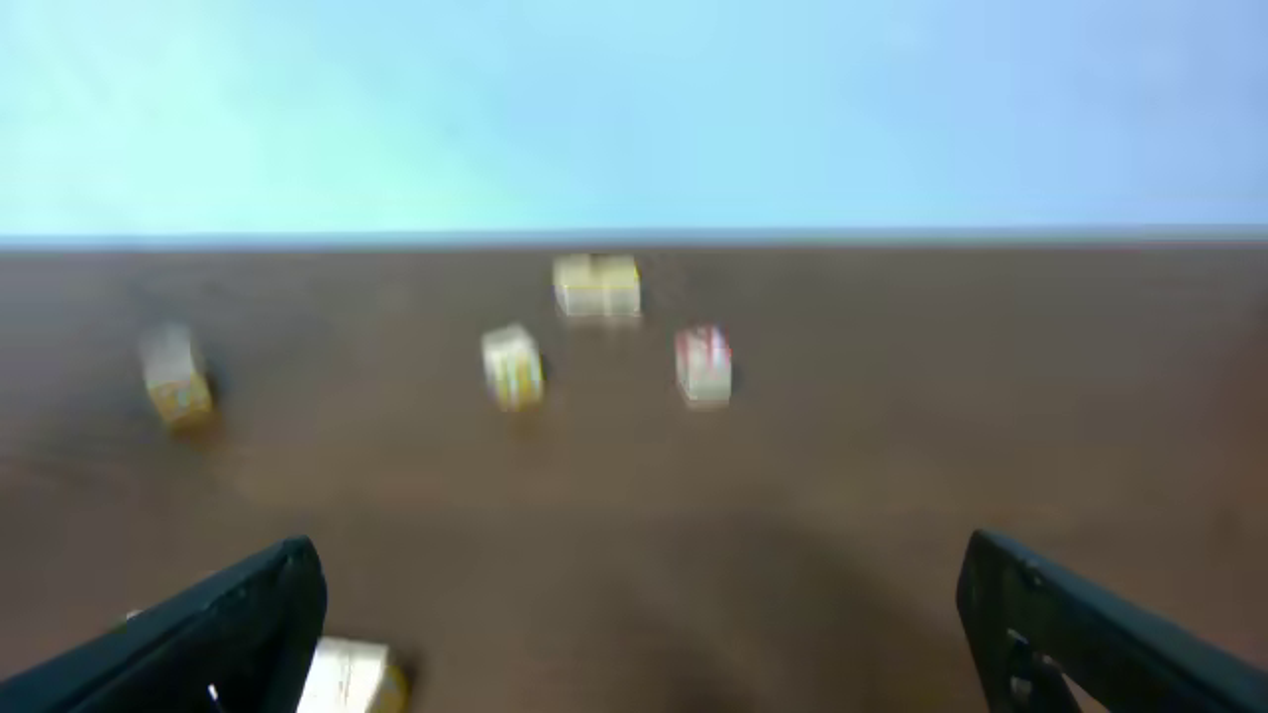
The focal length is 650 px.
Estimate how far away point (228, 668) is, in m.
0.08
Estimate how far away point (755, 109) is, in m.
0.54
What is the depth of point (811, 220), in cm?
59.3
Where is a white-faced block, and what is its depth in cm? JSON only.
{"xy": [512, 359], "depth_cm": 41.6}
